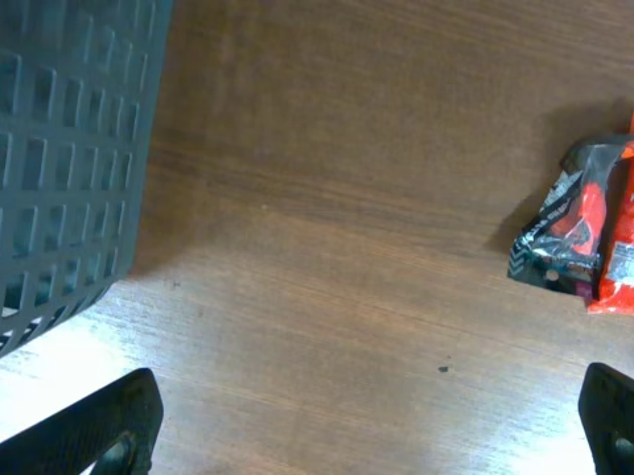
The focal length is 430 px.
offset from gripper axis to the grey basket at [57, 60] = left by 0.17 m and up by 0.06 m
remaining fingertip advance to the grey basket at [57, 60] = 0.17 m
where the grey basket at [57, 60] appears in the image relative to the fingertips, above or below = above
